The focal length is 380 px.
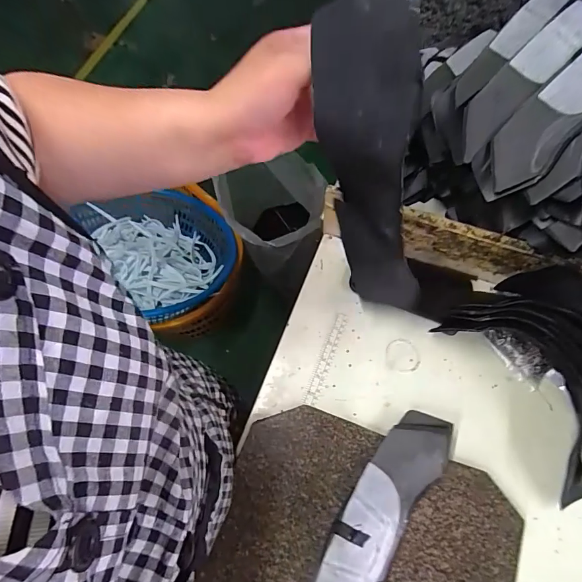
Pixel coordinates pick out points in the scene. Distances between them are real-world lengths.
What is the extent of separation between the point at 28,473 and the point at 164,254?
3.479 ft

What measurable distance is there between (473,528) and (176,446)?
35.5cm

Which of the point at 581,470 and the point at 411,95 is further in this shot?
the point at 581,470

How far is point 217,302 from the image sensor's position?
1.22 m

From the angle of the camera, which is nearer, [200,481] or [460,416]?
[200,481]

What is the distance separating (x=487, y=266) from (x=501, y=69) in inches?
9.24

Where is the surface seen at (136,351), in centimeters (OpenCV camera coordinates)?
(-9.3, 3.9, 23.6)

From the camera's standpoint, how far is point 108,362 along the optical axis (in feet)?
0.72

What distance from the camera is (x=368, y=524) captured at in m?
0.37

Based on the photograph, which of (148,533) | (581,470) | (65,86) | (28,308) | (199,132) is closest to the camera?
(28,308)

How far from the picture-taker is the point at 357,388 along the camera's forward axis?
19.48 inches

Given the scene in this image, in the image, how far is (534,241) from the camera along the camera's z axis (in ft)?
1.52

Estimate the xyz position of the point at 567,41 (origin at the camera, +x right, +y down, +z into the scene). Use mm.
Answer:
(288, -254, 401)

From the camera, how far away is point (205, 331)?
1.26m

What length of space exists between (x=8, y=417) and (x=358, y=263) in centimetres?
34.9

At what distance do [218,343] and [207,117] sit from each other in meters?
1.05

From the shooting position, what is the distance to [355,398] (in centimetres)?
48.8

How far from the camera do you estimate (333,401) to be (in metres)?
0.49

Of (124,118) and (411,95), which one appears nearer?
(411,95)

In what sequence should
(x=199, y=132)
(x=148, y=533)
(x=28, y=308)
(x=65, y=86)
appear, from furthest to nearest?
(x=65, y=86), (x=199, y=132), (x=148, y=533), (x=28, y=308)

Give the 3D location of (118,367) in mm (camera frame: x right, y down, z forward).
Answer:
(-98, 46, 224)

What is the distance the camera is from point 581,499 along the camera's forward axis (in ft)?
1.33

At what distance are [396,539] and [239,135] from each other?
418 mm
